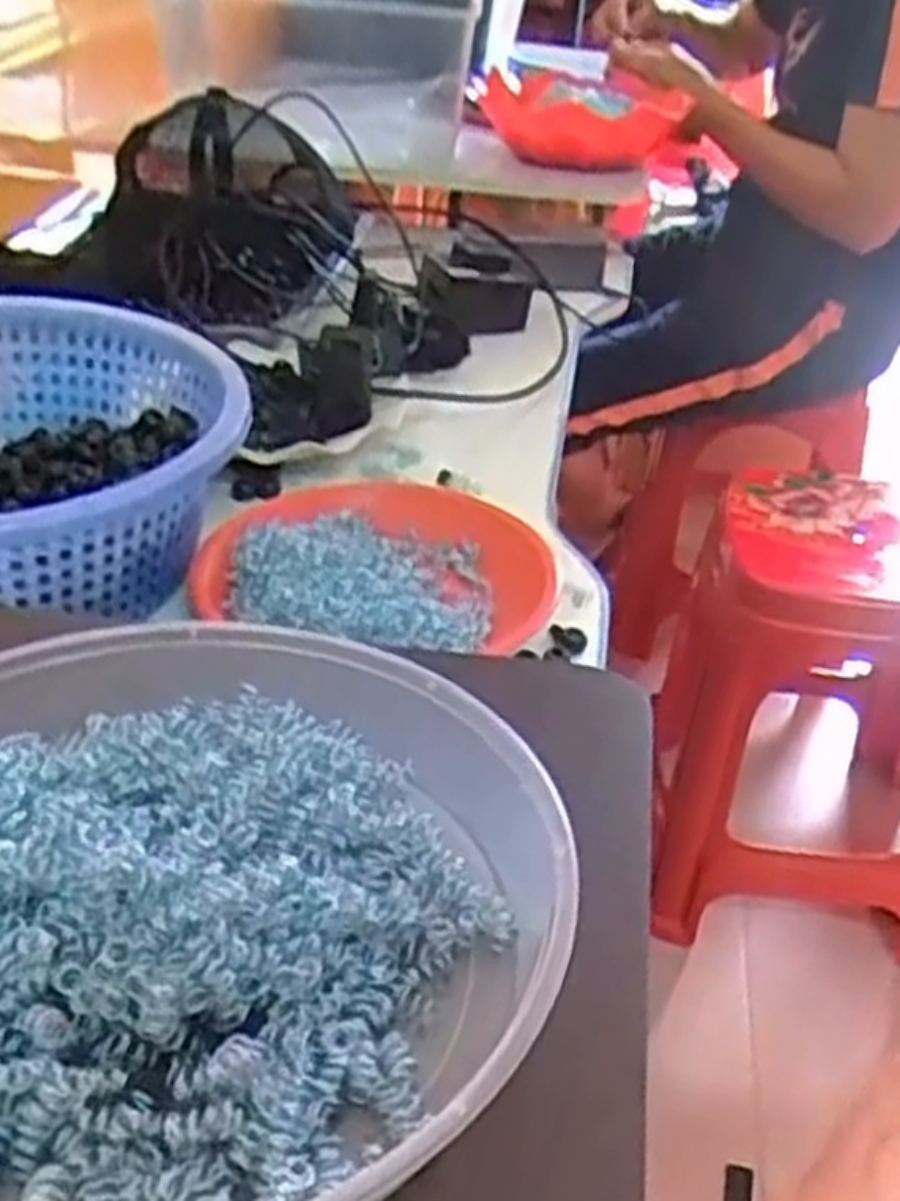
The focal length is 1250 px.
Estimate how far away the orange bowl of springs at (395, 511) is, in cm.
70.1
